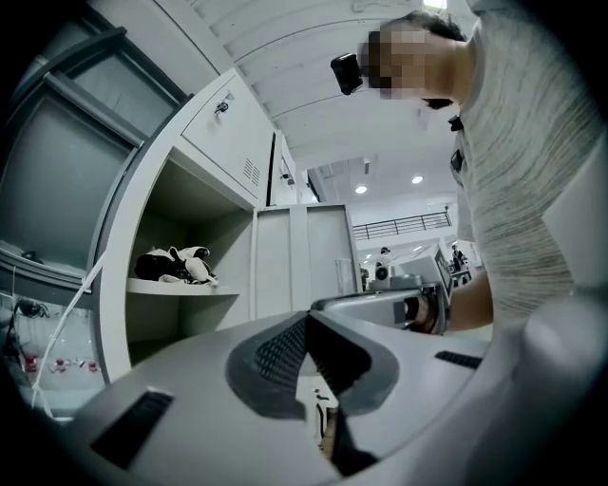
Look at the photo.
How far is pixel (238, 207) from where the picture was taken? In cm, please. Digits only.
39
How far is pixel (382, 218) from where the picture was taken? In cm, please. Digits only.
517
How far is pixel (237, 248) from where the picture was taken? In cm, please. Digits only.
38
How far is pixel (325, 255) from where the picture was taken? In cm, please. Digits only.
34
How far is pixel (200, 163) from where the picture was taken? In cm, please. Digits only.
21
